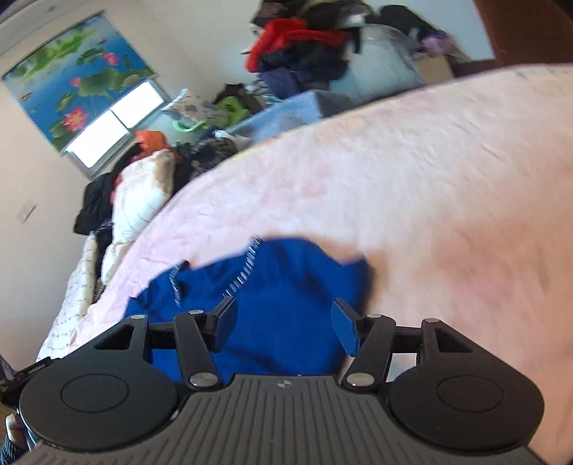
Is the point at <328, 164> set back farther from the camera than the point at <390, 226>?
Yes
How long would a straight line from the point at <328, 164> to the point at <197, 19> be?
~2577 mm
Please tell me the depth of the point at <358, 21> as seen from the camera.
Estimated at 1110 mm.
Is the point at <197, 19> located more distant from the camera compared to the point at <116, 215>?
Yes
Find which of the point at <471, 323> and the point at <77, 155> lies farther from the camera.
I think the point at <77, 155>.
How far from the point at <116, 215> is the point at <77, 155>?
Close to 1487 mm.
